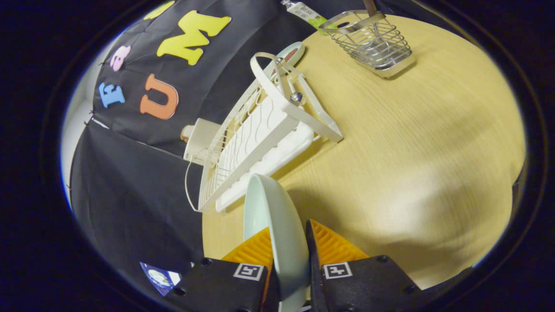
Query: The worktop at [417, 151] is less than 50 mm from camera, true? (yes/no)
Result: no
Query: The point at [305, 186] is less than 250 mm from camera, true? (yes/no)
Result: yes
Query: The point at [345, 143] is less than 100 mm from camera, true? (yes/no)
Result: no
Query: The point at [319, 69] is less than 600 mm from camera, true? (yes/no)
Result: yes
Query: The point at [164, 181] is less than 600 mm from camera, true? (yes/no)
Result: no
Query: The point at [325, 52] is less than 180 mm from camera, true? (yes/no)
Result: no
